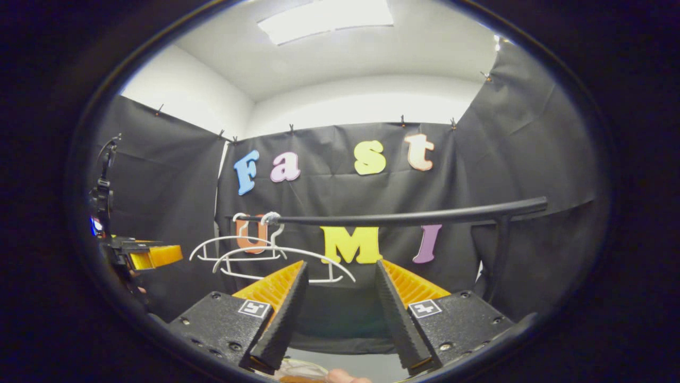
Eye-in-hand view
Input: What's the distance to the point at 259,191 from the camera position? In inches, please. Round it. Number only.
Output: 43
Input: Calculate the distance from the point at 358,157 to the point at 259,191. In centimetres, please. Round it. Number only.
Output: 72
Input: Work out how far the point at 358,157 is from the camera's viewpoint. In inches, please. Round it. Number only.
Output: 43
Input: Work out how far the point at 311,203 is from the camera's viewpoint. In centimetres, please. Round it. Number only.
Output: 101
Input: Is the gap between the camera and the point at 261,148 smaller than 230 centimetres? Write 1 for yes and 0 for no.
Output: 1
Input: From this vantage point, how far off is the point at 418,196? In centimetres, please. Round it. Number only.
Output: 94
